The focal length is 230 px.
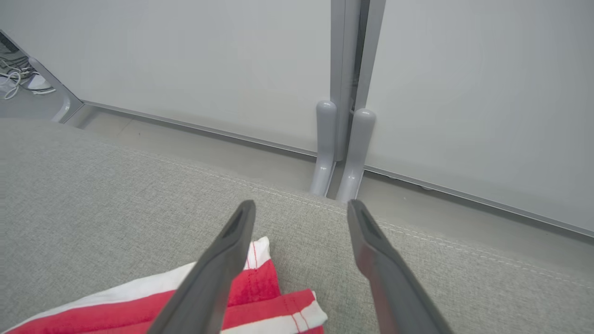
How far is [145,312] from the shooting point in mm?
136

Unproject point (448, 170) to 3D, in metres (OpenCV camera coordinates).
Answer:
(0.288, -0.030, 0.429)

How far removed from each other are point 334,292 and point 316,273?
0.017 m

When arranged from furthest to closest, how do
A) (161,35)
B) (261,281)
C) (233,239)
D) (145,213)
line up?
(161,35) > (145,213) > (261,281) > (233,239)

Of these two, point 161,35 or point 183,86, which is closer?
point 161,35

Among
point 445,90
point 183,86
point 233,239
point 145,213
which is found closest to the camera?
point 233,239

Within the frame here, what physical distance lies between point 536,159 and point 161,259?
50.4 cm

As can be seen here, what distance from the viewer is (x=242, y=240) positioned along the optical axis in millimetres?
82

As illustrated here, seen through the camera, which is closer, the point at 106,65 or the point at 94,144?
the point at 94,144

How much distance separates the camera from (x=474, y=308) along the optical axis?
141 mm

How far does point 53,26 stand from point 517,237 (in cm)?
114.6

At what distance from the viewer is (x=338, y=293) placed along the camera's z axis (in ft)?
0.489

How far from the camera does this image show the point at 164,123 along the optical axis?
29.19 inches

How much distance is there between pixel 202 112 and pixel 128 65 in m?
0.194

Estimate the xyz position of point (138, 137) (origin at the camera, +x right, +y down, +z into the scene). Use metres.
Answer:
(-0.511, -0.158, 0.726)

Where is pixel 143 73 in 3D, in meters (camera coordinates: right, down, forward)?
(-0.372, -0.272, 0.542)

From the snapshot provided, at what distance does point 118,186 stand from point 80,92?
33.11 inches

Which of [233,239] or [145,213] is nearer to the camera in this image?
[233,239]

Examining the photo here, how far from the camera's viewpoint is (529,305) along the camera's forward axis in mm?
141

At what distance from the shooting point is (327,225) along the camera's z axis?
0.613 ft

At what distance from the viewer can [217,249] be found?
0.076 meters

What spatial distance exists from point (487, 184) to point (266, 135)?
18.54 inches

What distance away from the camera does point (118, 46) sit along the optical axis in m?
0.488
